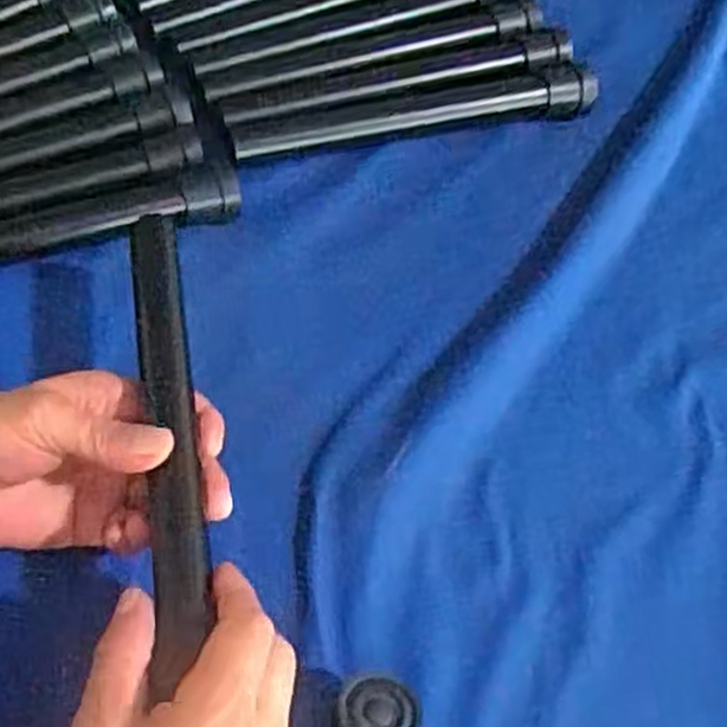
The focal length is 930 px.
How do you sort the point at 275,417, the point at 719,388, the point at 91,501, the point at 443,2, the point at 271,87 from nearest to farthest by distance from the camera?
the point at 91,501 → the point at 275,417 → the point at 719,388 → the point at 271,87 → the point at 443,2

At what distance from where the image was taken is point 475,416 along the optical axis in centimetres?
50.8

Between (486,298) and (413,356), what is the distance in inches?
2.40

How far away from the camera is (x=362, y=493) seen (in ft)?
1.548

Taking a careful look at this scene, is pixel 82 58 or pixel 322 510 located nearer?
pixel 322 510

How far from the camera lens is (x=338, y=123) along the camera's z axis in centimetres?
61.6

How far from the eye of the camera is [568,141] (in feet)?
2.088

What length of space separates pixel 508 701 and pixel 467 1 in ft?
1.583

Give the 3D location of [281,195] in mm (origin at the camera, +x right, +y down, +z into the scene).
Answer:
(-53, -103, 588)

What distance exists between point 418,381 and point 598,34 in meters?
0.328

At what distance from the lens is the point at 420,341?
0.536 meters

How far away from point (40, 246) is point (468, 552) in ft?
0.958

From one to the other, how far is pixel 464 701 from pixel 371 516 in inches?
3.91

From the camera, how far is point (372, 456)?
0.485 m

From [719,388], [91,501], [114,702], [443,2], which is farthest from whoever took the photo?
[443,2]

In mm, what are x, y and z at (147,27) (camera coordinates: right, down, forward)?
(-147, -225, 637)

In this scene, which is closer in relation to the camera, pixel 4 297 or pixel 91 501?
pixel 91 501

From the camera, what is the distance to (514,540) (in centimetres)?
47.2

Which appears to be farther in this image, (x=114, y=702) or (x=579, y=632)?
(x=579, y=632)

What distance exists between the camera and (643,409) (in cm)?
53.4

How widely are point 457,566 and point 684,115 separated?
1.248 feet

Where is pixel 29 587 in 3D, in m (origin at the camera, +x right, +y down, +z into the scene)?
(-0.160, 0.107, 0.422)

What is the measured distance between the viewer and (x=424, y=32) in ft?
2.186
